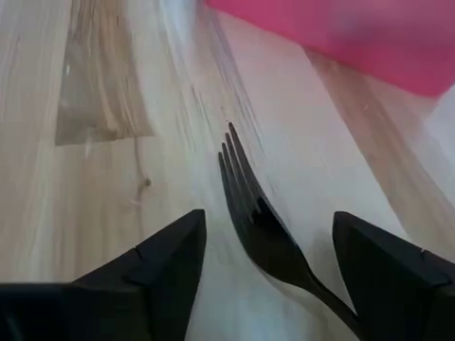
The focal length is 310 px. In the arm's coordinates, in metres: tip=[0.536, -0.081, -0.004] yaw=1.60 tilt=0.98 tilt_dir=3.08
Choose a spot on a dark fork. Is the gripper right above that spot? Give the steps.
Dark fork: at (271, 247)
Spot straight below the gripper: (270, 224)
Gap right in the image ≈ 0.001 m
Gap up in the image ≈ -0.007 m
Image right, in the arm's axes = (cos(yaw), sin(yaw)) = (cos(1.60), sin(1.60)) = (-0.029, 1.000)
Image up, in the arm's axes = (-sin(yaw), cos(yaw)) = (-1.000, -0.029)
Move = gap right × image right + gap up × image up = 0.001 × (-0.029, 1.000) + (-0.007) × (-1.000, -0.029) = (0.007, 0.001) m
New position = tip + move = (0.536, -0.081) + (0.007, 0.001) = (0.543, -0.080) m
Distance to move = √(0.007² + 0.001²) = 0.007 m
Lined up (within 0.02 m)? 0.007 < 0.02, so yes
